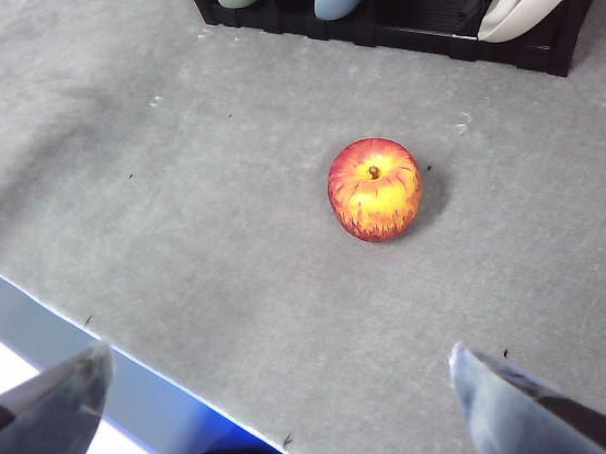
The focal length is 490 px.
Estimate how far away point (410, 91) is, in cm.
46.0
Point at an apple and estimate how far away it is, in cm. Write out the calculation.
Location: (373, 176)
Edge pixels: (374, 138), (374, 240)
Size in the image = 240 - 138 = 102 px
True size ≈ 7.6 cm
Depth = focal length · true size / size in the image = 490 · 7.6 / 102 = 36.5 cm
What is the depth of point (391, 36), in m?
0.48
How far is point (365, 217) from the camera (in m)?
0.36
